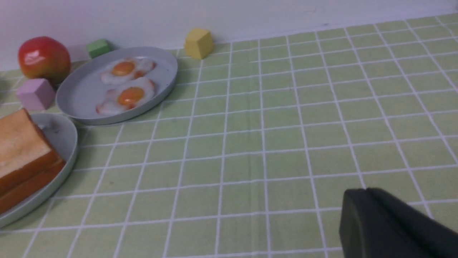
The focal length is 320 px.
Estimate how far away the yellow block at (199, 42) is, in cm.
51.2
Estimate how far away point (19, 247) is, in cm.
32.7
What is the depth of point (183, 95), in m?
0.475
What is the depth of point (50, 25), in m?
0.565
